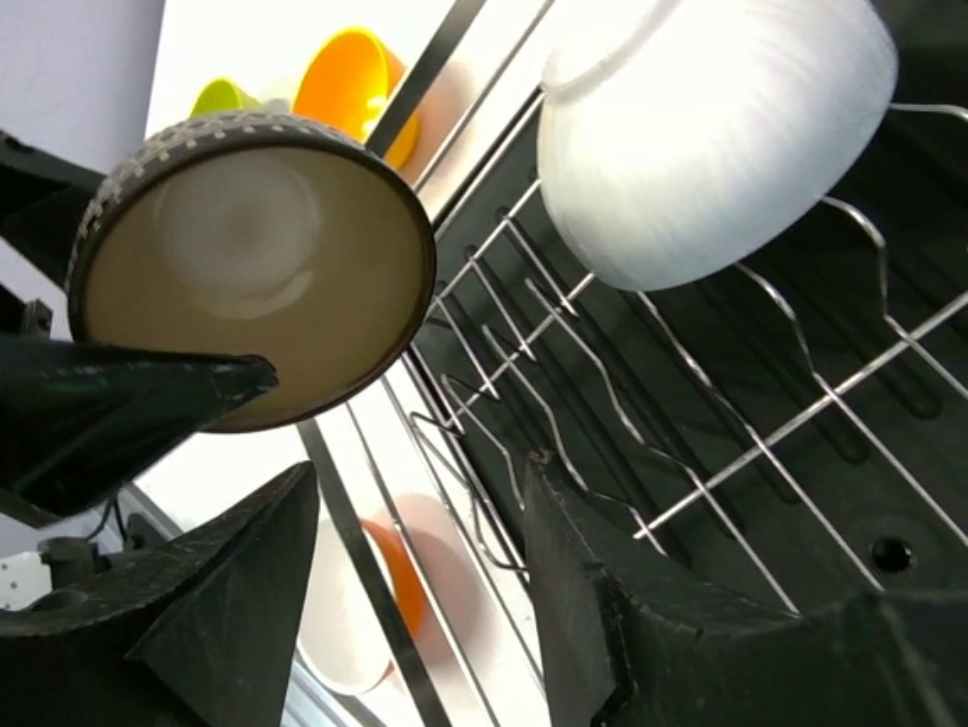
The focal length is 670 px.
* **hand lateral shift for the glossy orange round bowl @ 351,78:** left 0.06 m
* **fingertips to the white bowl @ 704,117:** 0.13 m
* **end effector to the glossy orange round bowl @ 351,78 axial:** 0.40 m
